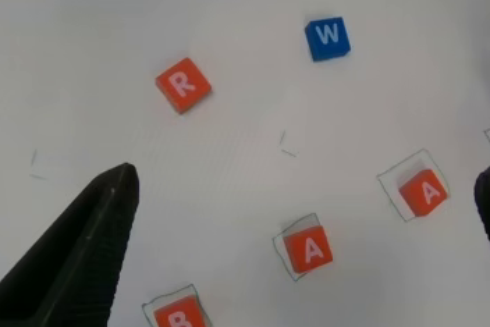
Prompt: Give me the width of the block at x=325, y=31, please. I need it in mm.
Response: 34

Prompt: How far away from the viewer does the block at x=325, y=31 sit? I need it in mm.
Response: 367

